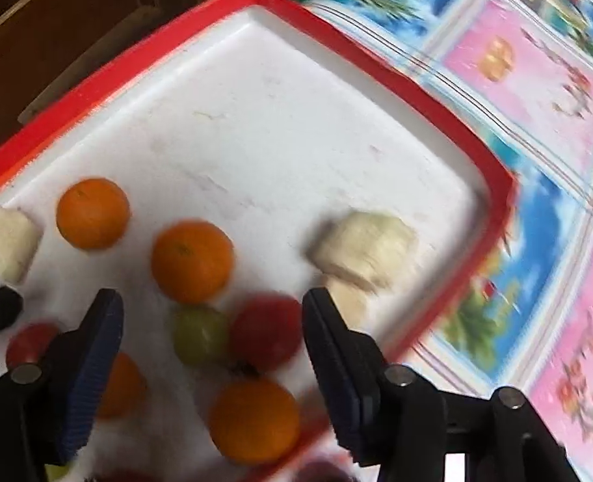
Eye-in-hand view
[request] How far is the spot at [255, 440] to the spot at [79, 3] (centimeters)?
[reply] 92.0cm
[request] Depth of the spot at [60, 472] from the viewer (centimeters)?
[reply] 13.7cm
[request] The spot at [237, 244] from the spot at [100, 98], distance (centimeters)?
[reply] 11.2cm
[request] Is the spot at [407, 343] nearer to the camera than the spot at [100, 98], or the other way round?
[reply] the spot at [407, 343]
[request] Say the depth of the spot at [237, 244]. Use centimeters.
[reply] 18.4cm
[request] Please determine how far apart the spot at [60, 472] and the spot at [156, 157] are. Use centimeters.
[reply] 16.8cm
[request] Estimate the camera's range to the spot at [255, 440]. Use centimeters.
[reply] 13.3cm
